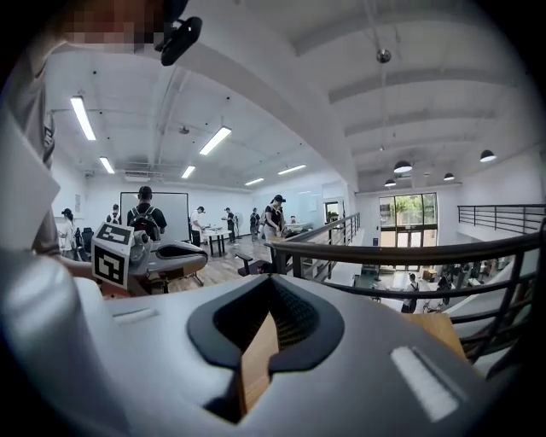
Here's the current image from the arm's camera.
point x=217, y=199-point x=296, y=249 closer to camera: point x=296, y=249
depth reading for point x=307, y=156: 17 feet
depth to point x=340, y=119: 10 feet
point x=269, y=163 observed depth: 20 feet
Euclidean point x=206, y=181–point x=296, y=249: 21 feet
